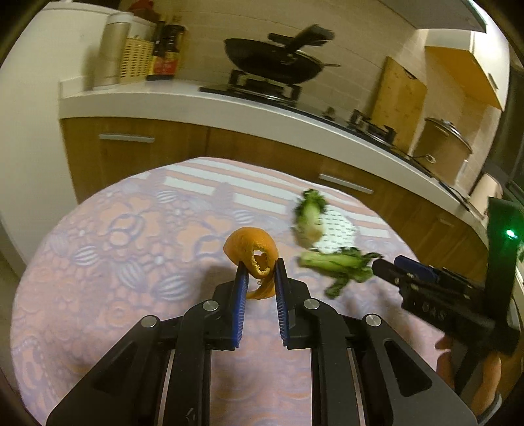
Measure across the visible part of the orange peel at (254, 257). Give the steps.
Real size ≈ 4.9 cm
Edges: (240, 228), (273, 295)
Size in the image = √((273 − 240)² + (295 − 228)²) = 75 px
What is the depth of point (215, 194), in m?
0.261
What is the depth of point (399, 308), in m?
0.199
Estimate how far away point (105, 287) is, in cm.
12.6
